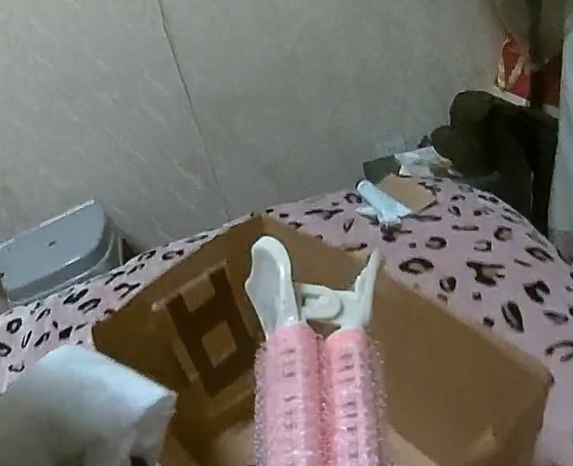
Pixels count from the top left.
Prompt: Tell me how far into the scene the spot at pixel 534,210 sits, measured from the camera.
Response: 123.3cm

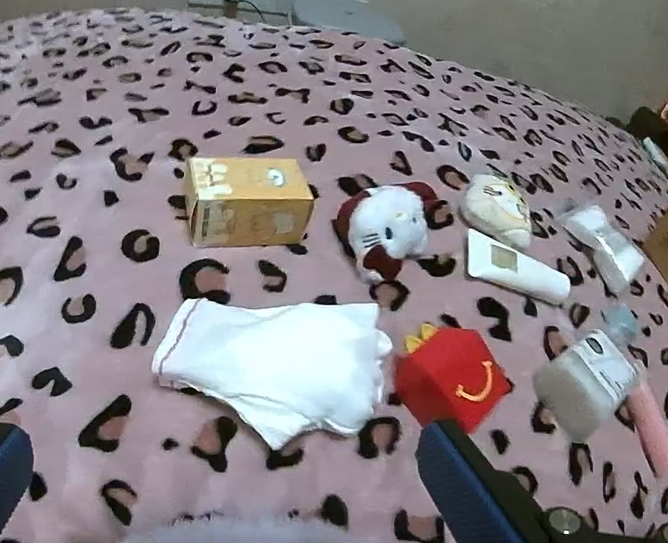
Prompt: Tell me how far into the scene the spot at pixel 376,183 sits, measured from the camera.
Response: 40.7cm

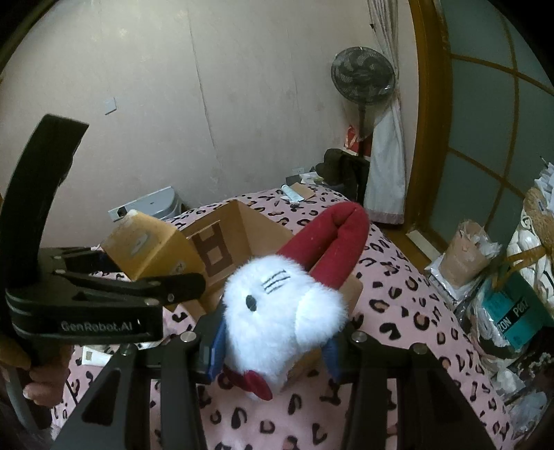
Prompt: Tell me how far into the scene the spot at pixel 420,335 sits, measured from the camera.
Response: 26.5cm

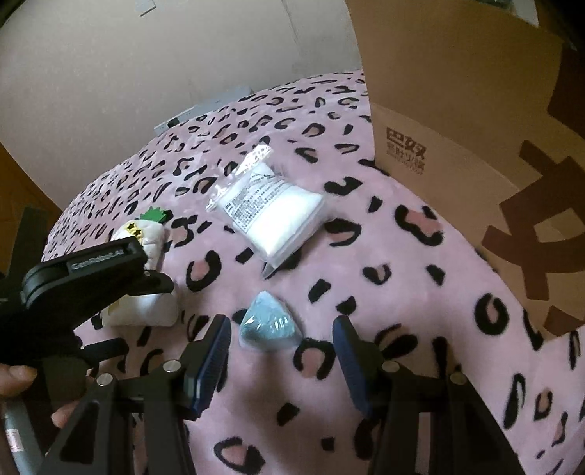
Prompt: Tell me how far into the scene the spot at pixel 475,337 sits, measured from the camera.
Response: 10.8cm

